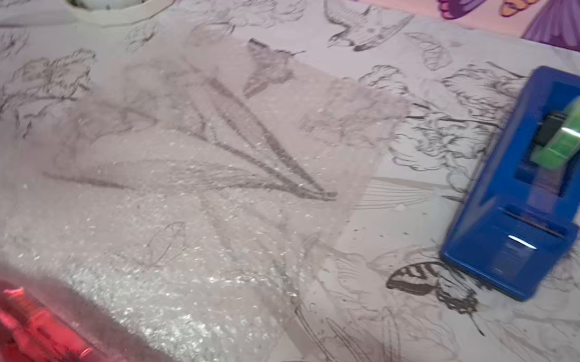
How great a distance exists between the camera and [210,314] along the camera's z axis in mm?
244

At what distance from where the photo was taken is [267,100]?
1.241 ft

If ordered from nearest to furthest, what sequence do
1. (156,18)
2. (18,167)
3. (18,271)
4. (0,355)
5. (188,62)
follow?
(0,355)
(18,271)
(18,167)
(188,62)
(156,18)

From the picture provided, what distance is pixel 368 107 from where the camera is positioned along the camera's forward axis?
0.375 meters

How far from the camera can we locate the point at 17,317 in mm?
197

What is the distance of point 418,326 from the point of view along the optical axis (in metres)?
0.247

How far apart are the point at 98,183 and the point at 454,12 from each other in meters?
0.450

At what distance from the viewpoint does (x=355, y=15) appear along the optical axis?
0.470m

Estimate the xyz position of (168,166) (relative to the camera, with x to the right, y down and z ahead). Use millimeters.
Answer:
(-113, -12, 323)

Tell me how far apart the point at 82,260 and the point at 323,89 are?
10.84 inches

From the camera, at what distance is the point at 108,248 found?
27.2 cm

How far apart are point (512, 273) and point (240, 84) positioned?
29.1 cm

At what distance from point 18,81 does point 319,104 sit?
34.0 cm

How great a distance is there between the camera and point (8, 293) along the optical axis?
21.0cm

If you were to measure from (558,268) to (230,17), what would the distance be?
416 millimetres

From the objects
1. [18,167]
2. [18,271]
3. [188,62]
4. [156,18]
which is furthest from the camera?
[156,18]

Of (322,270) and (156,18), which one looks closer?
(322,270)

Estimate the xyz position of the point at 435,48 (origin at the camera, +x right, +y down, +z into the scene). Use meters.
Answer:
(0.158, -0.134, 0.432)

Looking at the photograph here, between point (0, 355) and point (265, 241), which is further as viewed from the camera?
point (265, 241)

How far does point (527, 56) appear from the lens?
423mm

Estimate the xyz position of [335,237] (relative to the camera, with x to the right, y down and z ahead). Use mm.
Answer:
(34, 42, 286)

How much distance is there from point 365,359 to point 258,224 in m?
0.122

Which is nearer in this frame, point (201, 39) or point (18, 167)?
point (18, 167)
